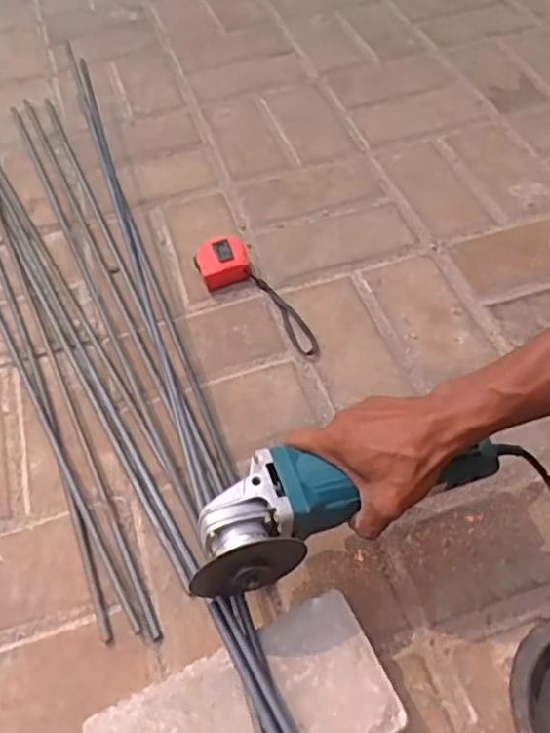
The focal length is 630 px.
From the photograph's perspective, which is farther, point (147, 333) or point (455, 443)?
point (147, 333)

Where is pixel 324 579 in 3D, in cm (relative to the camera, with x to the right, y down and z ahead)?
(4.2, 18.0, 53.5)

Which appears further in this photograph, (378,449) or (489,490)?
(489,490)

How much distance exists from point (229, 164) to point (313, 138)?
134 mm

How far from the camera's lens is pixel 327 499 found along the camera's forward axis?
464mm

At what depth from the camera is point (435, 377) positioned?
66.9 cm

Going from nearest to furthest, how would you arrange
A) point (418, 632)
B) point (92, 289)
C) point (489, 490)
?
point (418, 632) < point (489, 490) < point (92, 289)

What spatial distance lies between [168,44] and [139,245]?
0.546 metres

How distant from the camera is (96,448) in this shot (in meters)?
0.644

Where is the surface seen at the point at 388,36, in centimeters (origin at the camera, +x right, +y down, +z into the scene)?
(19.6, -57.1, 109.4)

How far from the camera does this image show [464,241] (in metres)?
0.790

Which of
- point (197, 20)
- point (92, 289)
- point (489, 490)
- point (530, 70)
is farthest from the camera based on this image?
point (197, 20)

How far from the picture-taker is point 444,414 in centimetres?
44.6

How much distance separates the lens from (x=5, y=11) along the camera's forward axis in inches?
48.45

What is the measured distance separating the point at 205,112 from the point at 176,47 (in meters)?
0.226

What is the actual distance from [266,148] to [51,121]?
36.5 cm

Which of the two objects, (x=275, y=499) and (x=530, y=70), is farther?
(x=530, y=70)

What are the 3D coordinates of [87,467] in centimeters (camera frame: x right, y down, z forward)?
(-18.8, 10.1, 63.0)

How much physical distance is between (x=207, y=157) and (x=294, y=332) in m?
0.365

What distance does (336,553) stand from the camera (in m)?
0.560

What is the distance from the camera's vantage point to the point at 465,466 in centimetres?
50.9

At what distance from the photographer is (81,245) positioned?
82.6 cm

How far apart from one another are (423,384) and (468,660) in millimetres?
267
